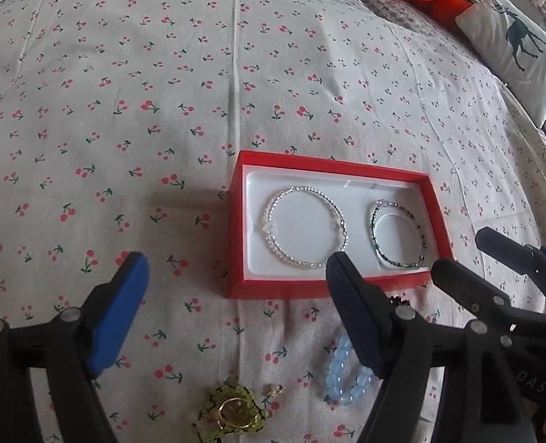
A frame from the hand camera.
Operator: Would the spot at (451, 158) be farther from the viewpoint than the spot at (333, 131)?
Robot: yes
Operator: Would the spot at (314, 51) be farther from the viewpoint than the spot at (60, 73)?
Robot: yes
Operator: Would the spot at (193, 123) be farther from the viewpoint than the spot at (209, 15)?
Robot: no
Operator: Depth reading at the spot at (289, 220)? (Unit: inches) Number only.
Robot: 8.0
